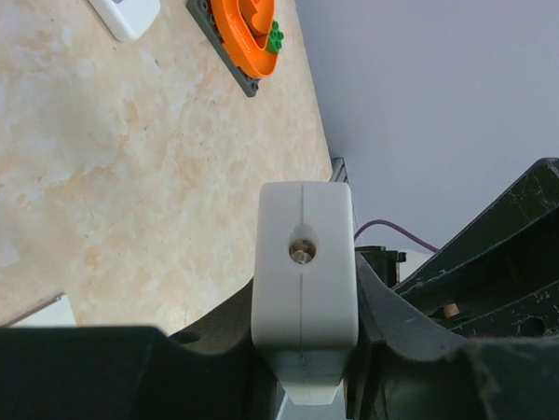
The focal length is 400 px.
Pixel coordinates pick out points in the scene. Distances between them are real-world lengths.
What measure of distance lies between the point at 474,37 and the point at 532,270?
583 mm

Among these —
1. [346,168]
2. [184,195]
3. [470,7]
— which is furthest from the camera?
[346,168]

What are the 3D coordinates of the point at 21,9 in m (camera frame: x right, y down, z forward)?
(-0.149, -0.116, 0.246)

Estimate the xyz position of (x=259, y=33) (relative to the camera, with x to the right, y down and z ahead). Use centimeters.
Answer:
(-2.2, -20.6, 47.2)

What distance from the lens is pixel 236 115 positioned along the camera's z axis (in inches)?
18.13

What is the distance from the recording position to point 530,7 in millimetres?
571

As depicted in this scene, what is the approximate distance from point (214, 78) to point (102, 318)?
257 millimetres

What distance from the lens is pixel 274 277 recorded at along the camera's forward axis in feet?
0.255

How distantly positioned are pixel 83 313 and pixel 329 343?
0.247 meters

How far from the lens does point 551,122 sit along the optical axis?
64.5 cm

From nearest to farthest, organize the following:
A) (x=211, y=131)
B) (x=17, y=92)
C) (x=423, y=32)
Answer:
1. (x=17, y=92)
2. (x=211, y=131)
3. (x=423, y=32)

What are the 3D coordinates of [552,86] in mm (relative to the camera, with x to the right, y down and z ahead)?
(448, -203, 615)

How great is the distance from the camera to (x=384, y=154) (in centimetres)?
78.8

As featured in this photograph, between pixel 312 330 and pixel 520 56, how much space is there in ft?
2.337

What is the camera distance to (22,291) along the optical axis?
240mm

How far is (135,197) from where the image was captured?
32.0cm

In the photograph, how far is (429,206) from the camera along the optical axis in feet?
2.671

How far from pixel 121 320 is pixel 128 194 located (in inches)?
3.63

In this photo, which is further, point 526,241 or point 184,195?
point 184,195

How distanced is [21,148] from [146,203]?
3.99 inches

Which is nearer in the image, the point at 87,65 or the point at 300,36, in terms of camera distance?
the point at 87,65

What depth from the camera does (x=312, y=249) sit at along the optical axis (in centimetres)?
8.1

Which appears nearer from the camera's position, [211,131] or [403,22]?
[211,131]
